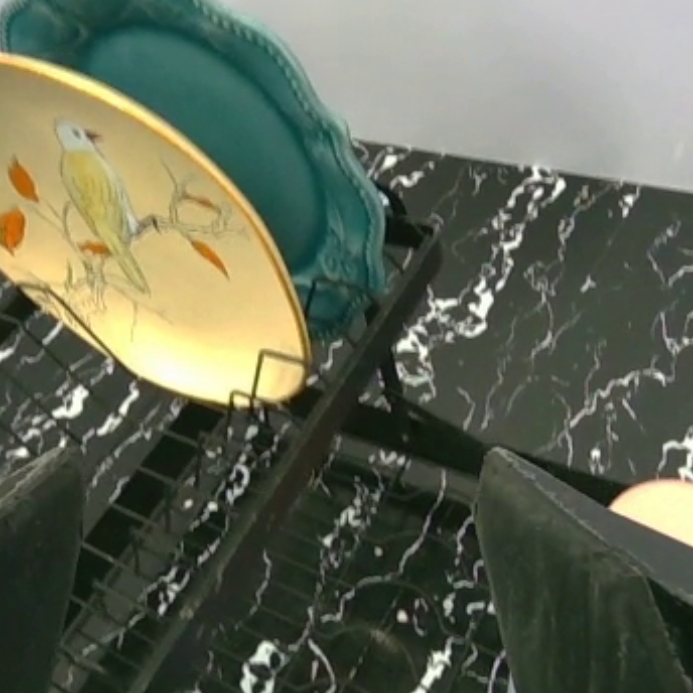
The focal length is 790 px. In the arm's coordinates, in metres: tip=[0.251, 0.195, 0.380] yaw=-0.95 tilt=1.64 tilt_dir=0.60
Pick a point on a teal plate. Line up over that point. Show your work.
Teal plate: pixel (137, 27)
Going straight down, the gripper lands: below the picture
Offset right in the picture ≈ -0.056 m
Offset up in the picture ≈ 0.224 m
Picture right, in the arm's axes = (cos(yaw), sin(yaw)) = (cos(-0.95), sin(-0.95)) = (0.582, -0.813)
Picture up, in the arm's axes = (-sin(yaw), cos(yaw)) = (0.813, 0.582)
Move = offset right × picture right + offset up × picture up = -0.056 × (0.582, -0.813) + 0.224 × (0.813, 0.582) = (0.150, 0.176) m
Goal = tip + move = (0.251, 0.195) + (0.150, 0.176) = (0.401, 0.371) m
Length of the move = √(0.150² + 0.176²) = 0.231 m
Already lined up (within 0.02 m)? 0.231 ≥ 0.02, so no
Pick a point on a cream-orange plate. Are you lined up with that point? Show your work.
Cream-orange plate: pixel (97, 208)
Going straight down, the gripper lands: below the picture
Offset right in the picture ≈ -0.096 m
Offset up in the picture ≈ 0.197 m
Picture right, in the arm's axes = (cos(yaw), sin(yaw)) = (cos(-0.95), sin(-0.95)) = (0.582, -0.813)
Picture up, in the arm's axes = (-sin(yaw), cos(yaw)) = (0.813, 0.582)
Move = offset right × picture right + offset up × picture up = -0.096 × (0.582, -0.813) + 0.197 × (0.813, 0.582) = (0.104, 0.193) m
Goal = tip + move = (0.251, 0.195) + (0.104, 0.193) = (0.355, 0.388) m
Length of the move = √(0.104² + 0.193²) = 0.219 m
Lined up (within 0.02 m)? 0.219 ≥ 0.02, so no
